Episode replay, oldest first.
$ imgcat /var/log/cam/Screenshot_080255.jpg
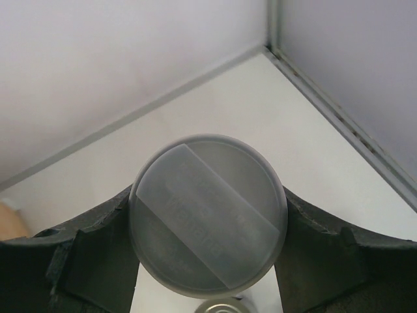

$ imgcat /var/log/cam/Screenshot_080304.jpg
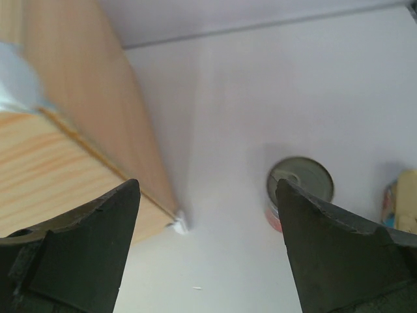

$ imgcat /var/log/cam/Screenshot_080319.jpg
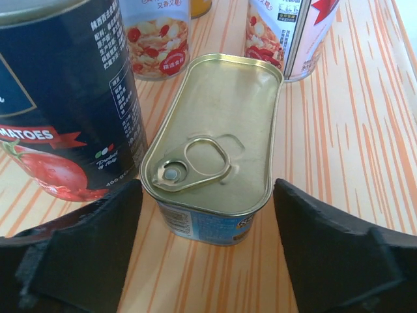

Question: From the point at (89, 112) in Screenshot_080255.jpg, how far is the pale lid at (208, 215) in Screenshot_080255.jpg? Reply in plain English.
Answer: I get 509 mm.

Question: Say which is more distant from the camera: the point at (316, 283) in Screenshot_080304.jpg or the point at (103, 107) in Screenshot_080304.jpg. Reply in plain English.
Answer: Looks like the point at (103, 107) in Screenshot_080304.jpg.

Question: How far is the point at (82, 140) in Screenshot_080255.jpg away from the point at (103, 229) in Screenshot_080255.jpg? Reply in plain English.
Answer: I get 546 mm.

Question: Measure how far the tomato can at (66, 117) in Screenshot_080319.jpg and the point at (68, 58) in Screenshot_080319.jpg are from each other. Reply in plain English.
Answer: Around 24 mm.

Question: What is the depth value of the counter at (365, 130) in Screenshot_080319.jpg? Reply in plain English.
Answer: Approximately 179 mm.

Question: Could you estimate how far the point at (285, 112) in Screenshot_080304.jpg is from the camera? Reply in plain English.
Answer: The point at (285, 112) in Screenshot_080304.jpg sits about 465 mm away.

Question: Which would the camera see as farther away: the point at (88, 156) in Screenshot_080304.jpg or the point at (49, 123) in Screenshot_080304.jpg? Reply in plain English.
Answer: It would be the point at (88, 156) in Screenshot_080304.jpg.

